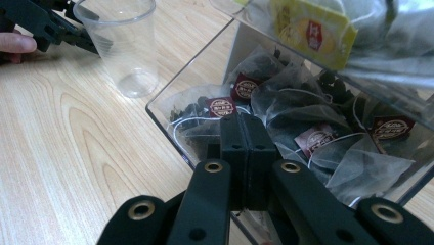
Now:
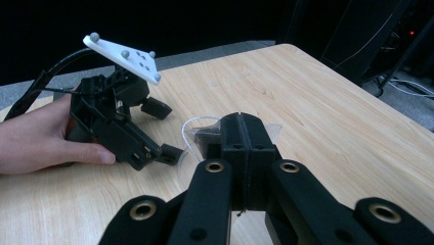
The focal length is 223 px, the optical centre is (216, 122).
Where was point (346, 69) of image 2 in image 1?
hidden
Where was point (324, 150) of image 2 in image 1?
hidden
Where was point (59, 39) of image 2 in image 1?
out of view
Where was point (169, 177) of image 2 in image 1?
[98, 65]
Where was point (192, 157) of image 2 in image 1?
[121, 51]
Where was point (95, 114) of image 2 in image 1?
out of view
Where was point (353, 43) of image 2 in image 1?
out of view
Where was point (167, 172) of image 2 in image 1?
[96, 62]
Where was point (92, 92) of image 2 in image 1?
out of view
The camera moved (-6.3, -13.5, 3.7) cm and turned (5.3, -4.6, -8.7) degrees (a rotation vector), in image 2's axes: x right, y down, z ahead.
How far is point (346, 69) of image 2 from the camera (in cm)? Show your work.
Same point in image 1: hidden, so can't triangulate
Depth ≈ 134.9 cm
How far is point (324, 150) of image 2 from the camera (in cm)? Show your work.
Same point in image 1: hidden, so can't triangulate
Depth ≈ 32.1 cm
